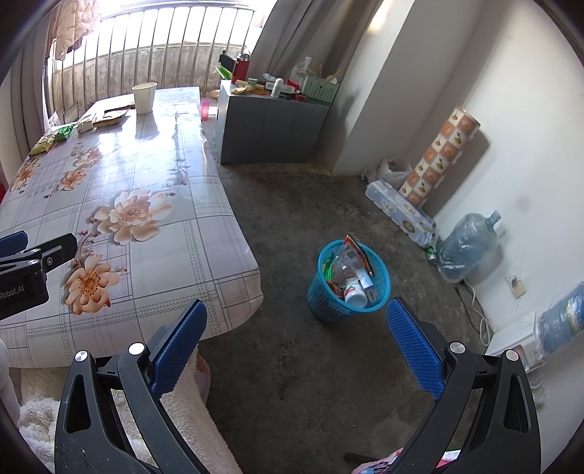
**Tell me which of the patterned roll at 439,155 and pixel 337,404 is more distant from the lens.**
the patterned roll at 439,155

**Does the grey cabinet lie beyond 2000 mm of the camera?**
no

